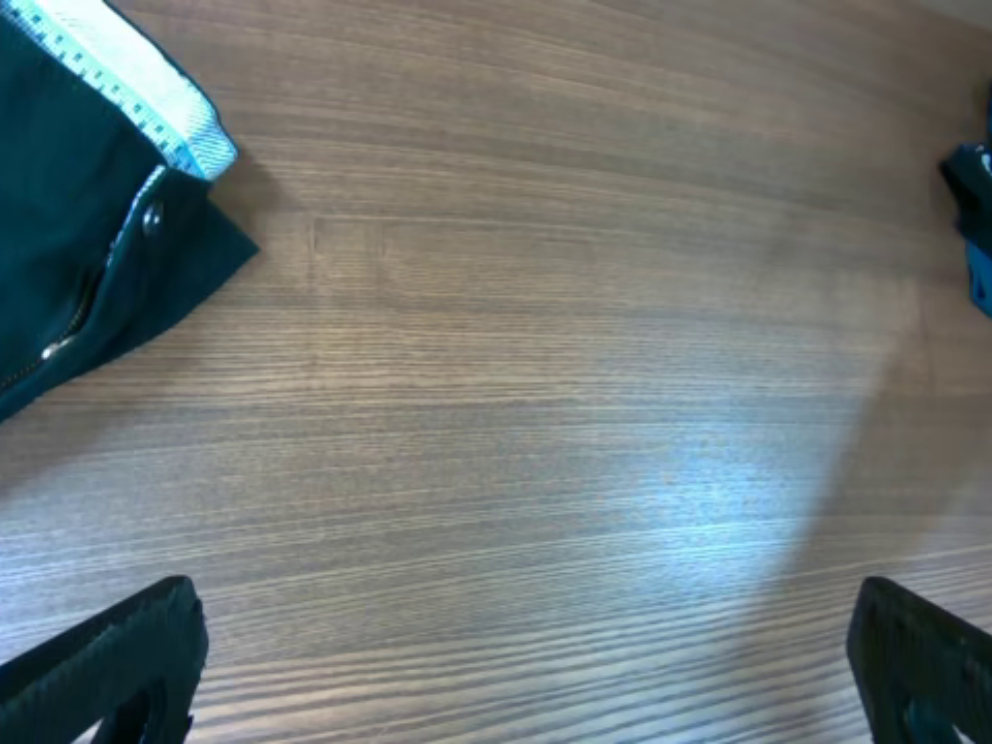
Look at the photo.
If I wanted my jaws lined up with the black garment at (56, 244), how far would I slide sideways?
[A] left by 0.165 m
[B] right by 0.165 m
[A] left by 0.165 m
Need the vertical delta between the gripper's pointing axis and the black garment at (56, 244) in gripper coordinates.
Up by 0.011 m
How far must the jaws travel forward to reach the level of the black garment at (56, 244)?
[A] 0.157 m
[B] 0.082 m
[A] 0.157 m
